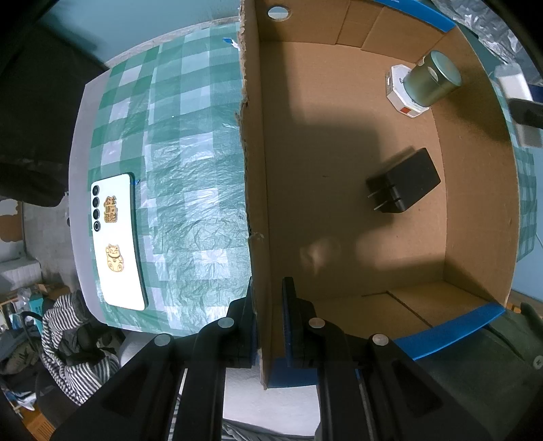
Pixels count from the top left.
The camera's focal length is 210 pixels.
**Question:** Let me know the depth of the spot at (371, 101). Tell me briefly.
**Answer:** The depth of the spot at (371, 101) is 6.9 inches.

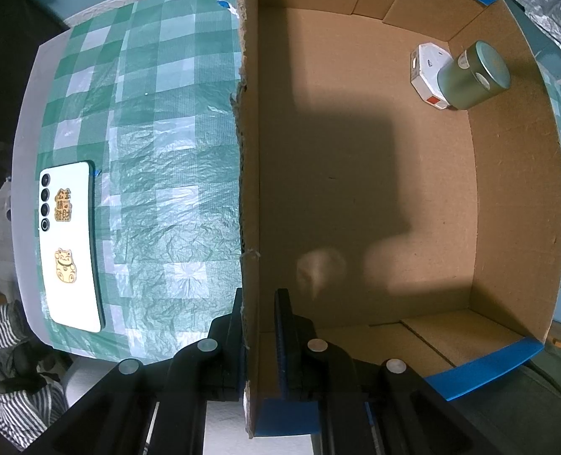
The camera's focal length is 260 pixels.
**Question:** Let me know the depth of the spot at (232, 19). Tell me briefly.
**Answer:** The depth of the spot at (232, 19) is 7.0 inches.

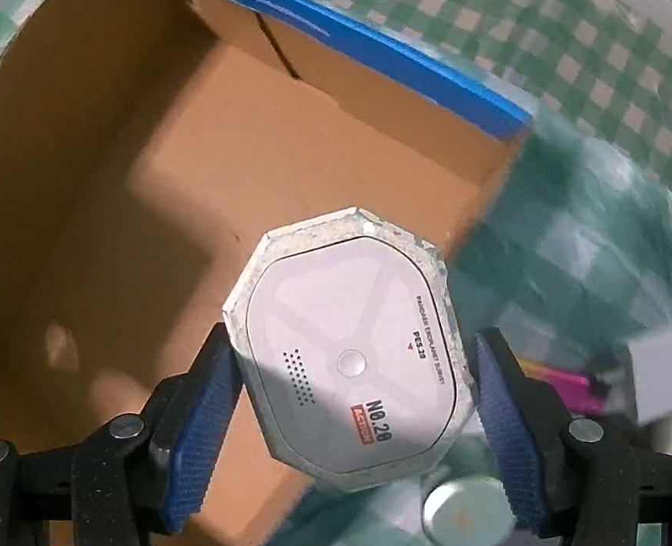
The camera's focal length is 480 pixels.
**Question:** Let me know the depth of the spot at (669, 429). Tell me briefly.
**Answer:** The depth of the spot at (669, 429) is 8.1 inches.

